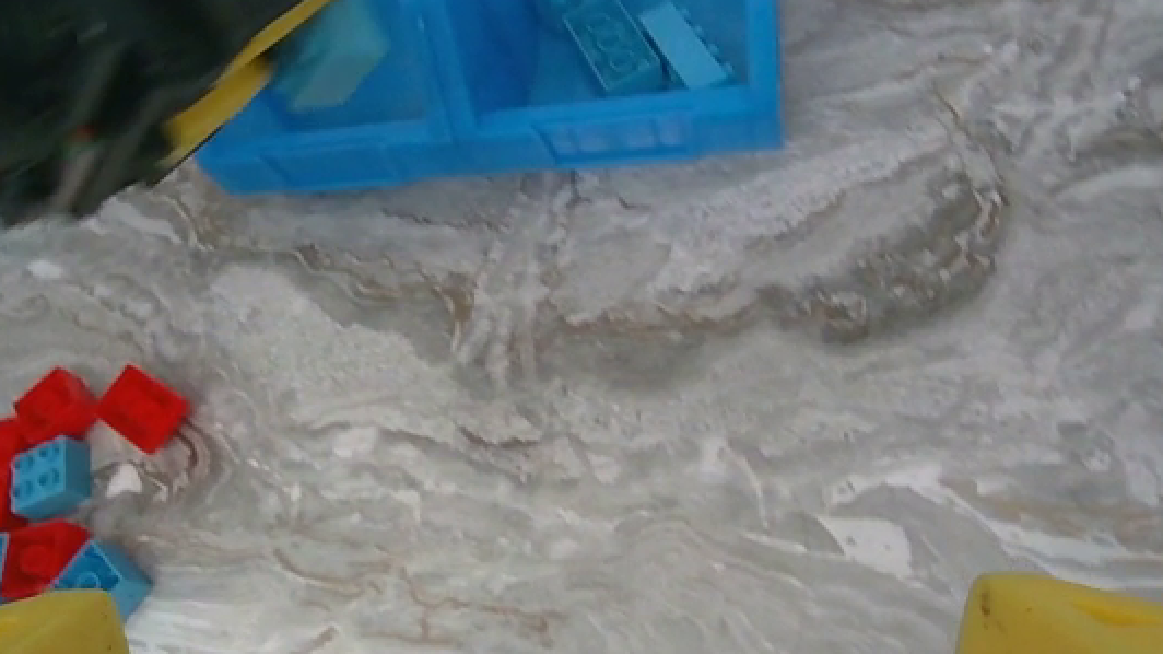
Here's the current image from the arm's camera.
Q: If you stood in front of the camera looking at it, would the light blue lego seen at (53, 484) be on your right?
A: yes
Q: Starting at the middle of the photo, does the path to the light blue lego seen at (53, 484) head towards or away from the left border?
A: towards
